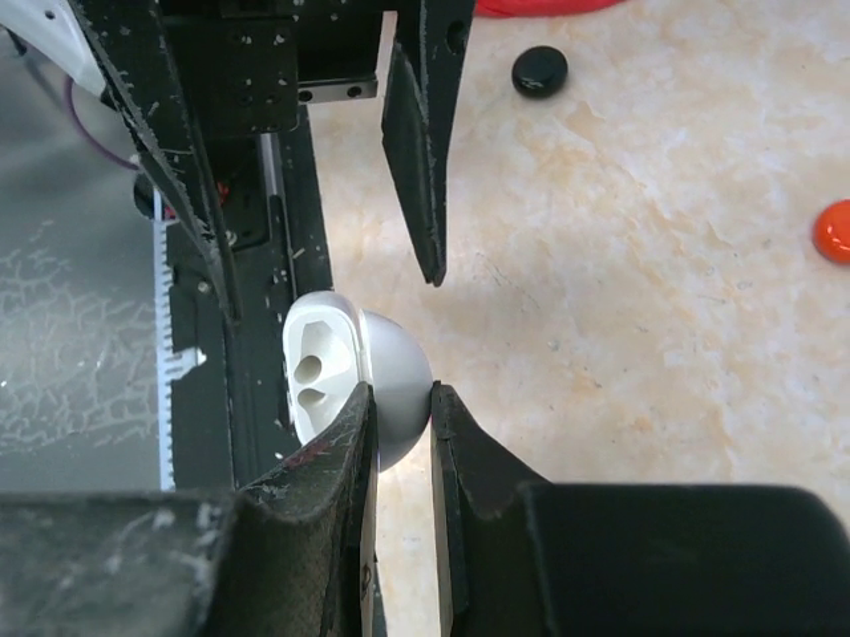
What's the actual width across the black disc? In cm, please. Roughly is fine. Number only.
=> 5
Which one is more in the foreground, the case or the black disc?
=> case
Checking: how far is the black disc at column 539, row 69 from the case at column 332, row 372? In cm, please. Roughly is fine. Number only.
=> 40
